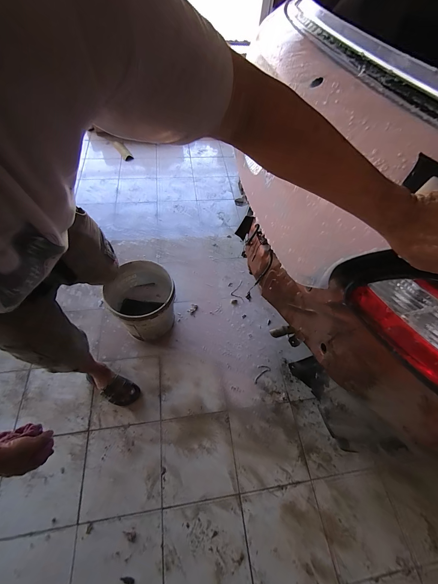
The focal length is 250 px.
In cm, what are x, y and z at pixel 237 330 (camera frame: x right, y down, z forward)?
(9.8, 20.7, 134.1)

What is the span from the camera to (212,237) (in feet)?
5.66

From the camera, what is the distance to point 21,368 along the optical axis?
3.893ft

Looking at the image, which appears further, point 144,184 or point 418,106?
point 144,184

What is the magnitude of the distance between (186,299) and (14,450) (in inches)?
38.65

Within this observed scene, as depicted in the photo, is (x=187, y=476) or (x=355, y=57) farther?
(x=187, y=476)

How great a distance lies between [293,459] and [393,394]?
25.24 inches

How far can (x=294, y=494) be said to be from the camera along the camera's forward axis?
0.98m

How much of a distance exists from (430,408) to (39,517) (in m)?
1.31

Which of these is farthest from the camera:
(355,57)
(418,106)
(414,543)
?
(414,543)

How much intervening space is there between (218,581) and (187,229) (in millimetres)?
1710

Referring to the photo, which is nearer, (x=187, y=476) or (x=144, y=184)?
(x=187, y=476)

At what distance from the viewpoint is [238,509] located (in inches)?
36.67

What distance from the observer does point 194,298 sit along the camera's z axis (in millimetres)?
1431

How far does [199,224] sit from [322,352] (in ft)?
4.17

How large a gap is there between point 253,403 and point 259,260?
2.166 feet

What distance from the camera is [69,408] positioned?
1101mm

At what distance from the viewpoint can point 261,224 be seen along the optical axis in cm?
70.5

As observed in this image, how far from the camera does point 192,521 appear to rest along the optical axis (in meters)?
0.91

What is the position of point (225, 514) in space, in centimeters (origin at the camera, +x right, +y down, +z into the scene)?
(2.3, 83.5, 92.7)

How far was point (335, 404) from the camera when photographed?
81.8 centimetres

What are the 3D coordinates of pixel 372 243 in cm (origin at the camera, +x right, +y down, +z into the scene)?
(25.9, -8.2, 41.9)

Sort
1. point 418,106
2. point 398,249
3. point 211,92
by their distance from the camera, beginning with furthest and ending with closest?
1. point 418,106
2. point 398,249
3. point 211,92
